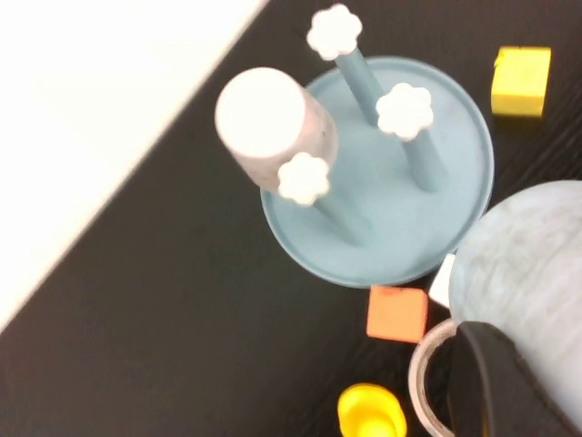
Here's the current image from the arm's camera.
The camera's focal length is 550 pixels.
the cup stand at 390,224 range from camera: 17.7 inches
camera-to-spot at 176,35 distance: 19.5 inches
the spot at 8,319 depth estimate: 21.3 inches
camera depth of the spot at 220,57: 21.6 inches
the spot at 486,116 distance to camera: 17.7 inches
est. distance the spot at 486,116 to the cup stand at 390,224: 4.6 inches
camera-to-spot at 404,170 distance: 18.0 inches
the spot at 69,144 camera range: 18.7 inches
